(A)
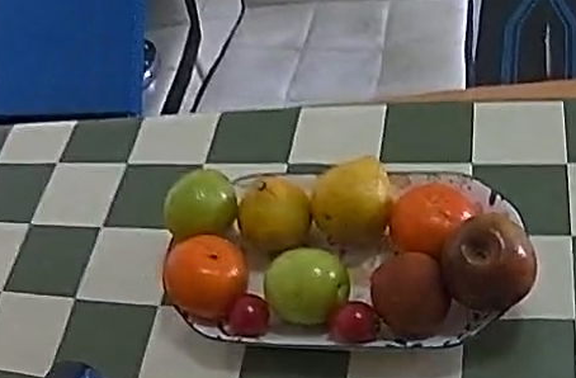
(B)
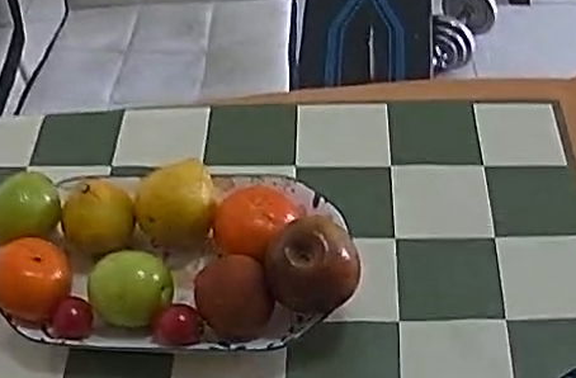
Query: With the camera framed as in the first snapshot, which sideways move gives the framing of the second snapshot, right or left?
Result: right
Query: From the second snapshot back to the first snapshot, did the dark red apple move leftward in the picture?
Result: no
